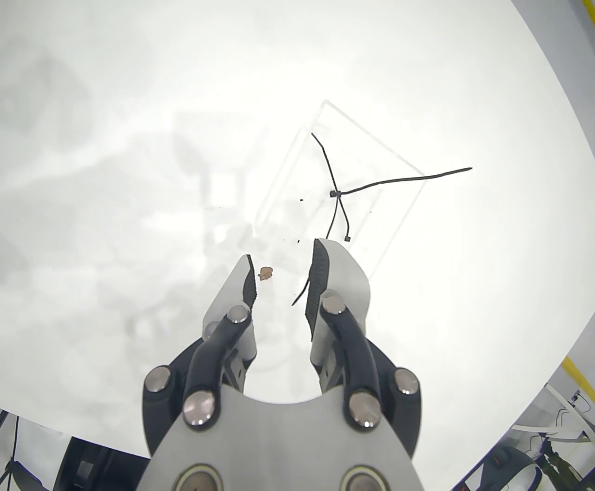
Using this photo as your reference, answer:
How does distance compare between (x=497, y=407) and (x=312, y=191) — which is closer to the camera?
(x=312, y=191)

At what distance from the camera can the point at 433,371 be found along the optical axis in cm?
27.3

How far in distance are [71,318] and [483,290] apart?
1.355 feet

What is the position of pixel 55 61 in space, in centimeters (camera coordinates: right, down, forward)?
(-16.1, -12.8, 13.5)

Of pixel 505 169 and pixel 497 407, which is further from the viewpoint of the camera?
pixel 497 407

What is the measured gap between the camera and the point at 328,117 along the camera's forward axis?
18.2 centimetres

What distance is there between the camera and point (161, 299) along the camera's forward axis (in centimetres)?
18.5

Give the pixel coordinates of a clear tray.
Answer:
(377,139)

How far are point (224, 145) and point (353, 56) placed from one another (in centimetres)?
12.9

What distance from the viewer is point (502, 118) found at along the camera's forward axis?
0.22 meters

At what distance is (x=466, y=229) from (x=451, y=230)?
2.0cm

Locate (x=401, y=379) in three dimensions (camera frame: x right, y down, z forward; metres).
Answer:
(0.035, 0.042, 0.072)

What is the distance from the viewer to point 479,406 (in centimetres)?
31.4

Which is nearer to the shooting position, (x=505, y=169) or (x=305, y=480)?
(x=305, y=480)

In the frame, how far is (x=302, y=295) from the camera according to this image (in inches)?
8.32

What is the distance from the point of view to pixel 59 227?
0.16 meters

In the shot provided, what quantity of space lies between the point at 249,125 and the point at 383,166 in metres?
0.12

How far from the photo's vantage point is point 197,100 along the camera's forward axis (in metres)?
0.16
